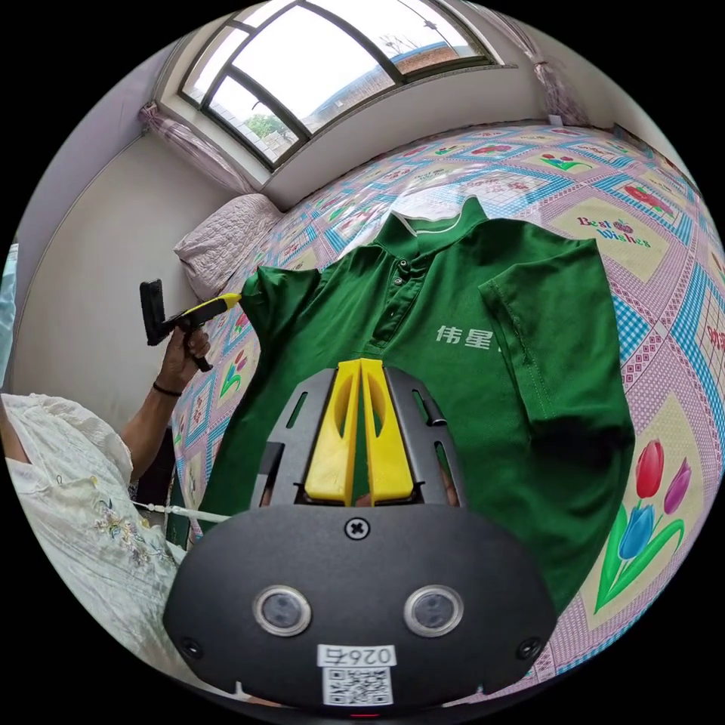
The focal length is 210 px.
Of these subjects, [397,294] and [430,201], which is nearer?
[397,294]

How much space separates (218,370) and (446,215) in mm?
823

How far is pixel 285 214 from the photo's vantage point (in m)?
1.796

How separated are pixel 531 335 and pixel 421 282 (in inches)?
6.99

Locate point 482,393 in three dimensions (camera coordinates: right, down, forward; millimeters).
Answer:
(117, 26, 189)

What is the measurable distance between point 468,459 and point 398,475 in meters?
0.138

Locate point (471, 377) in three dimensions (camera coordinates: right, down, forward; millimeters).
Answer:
(111, 11, 202)

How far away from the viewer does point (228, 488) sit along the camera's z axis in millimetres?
333

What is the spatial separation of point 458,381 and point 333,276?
1.141 ft

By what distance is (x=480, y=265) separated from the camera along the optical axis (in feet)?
0.826

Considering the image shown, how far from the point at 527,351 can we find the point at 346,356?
0.230 m

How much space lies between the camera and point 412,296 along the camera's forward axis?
0.288 metres

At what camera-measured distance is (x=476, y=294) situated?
0.239 metres

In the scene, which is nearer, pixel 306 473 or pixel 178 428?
pixel 306 473

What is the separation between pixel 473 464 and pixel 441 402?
0.229 ft

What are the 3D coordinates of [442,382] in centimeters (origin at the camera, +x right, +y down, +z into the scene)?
(8.4, 1.7, 21.7)

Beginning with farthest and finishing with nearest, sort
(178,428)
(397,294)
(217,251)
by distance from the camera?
(217,251) → (178,428) → (397,294)

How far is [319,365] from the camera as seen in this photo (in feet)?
1.093

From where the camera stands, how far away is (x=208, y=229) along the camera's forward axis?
140.0 cm

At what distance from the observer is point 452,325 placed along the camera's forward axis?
0.241 m

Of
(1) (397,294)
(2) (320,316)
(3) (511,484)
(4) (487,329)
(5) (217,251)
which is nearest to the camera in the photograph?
(3) (511,484)

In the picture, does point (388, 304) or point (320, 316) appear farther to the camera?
point (320, 316)

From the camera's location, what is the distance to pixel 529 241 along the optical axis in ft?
0.687
